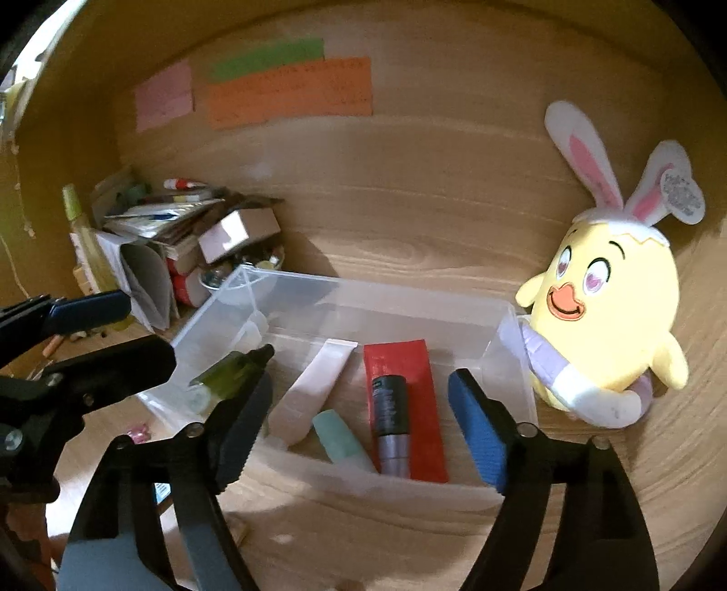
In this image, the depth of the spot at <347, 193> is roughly 29 cm.
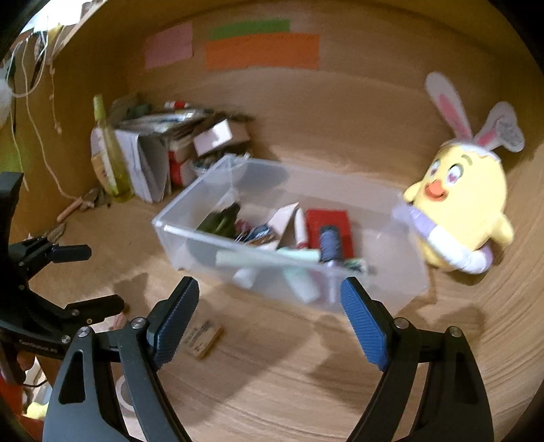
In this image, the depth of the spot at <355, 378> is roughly 14 cm.
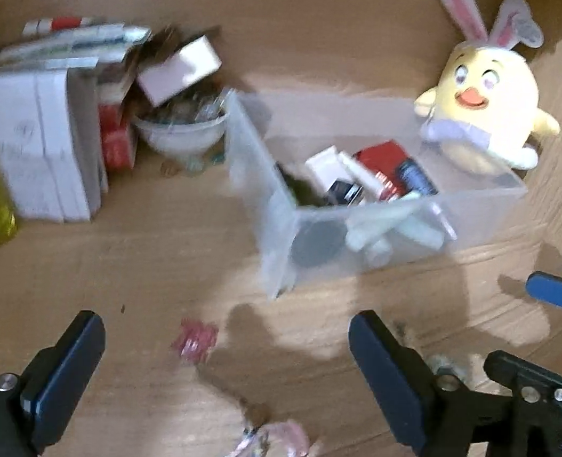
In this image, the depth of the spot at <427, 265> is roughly 27 cm.
